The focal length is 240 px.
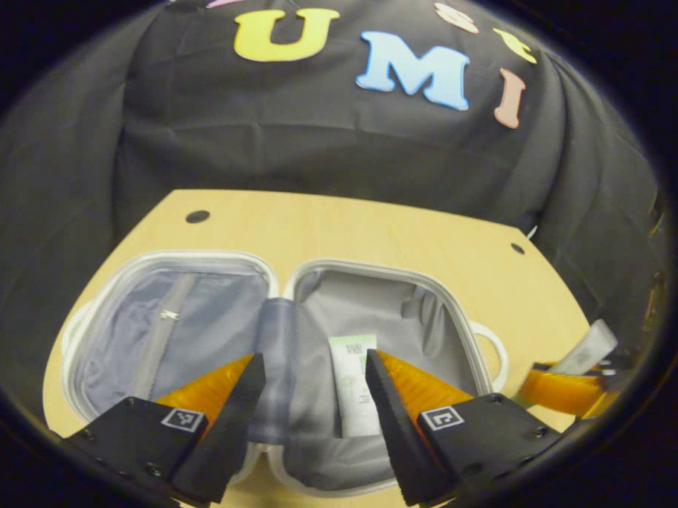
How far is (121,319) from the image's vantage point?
198 millimetres

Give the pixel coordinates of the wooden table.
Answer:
(374, 231)

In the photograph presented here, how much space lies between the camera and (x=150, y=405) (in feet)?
0.159

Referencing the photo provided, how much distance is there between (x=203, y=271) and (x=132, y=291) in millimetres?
118

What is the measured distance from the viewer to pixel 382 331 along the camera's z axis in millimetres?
300

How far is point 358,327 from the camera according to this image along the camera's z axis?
30.1 cm

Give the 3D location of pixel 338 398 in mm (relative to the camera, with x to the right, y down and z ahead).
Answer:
(4, 171, 207)

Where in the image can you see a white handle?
[493,350]

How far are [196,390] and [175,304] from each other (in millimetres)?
226

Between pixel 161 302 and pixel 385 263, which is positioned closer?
pixel 161 302

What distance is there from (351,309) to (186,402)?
0.895 feet

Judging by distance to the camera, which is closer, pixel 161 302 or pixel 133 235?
pixel 161 302

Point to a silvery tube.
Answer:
(590, 346)

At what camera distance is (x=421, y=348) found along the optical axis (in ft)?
0.928

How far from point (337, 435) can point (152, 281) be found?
0.326 m

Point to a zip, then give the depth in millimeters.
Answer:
(165, 335), 211 millimeters

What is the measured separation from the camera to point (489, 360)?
0.273 metres

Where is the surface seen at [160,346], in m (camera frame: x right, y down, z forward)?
(-0.202, 0.122, 0.197)

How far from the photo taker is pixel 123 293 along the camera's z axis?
22.2 cm

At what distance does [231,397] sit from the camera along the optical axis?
76 mm

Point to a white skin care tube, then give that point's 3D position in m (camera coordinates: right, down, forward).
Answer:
[353,388], at (0.018, 0.157, 0.210)
